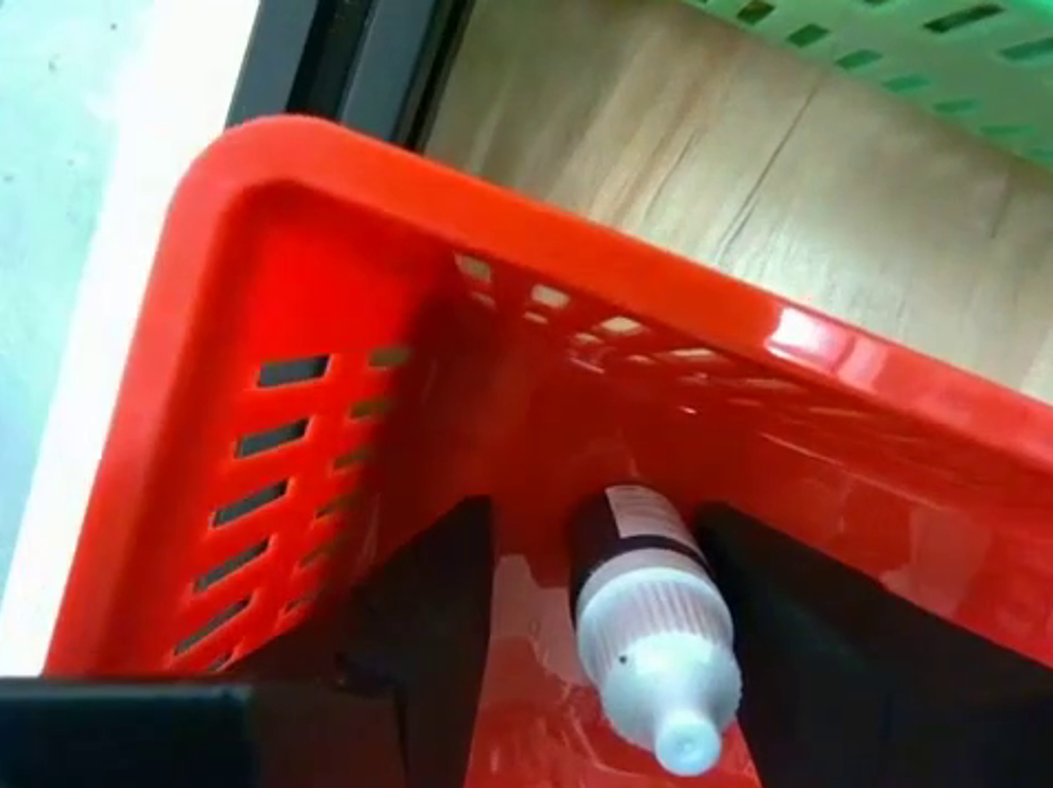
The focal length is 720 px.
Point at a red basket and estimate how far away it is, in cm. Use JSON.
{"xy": [352, 246], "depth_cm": 6.6}
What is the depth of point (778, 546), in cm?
8.8
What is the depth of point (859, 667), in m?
0.063
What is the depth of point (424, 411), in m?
0.107
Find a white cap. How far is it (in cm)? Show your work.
Pixel: (652, 630)
Endpoints: (593, 679), (730, 657)
Size in pixels = √((730 − 593)² + (679 − 657)²) = 139 px
Physical size ≈ 1.4 cm
Distance from the camera = focal length × physical size / size in pixels = 720 × 1.4 / 139 = 7.3 cm
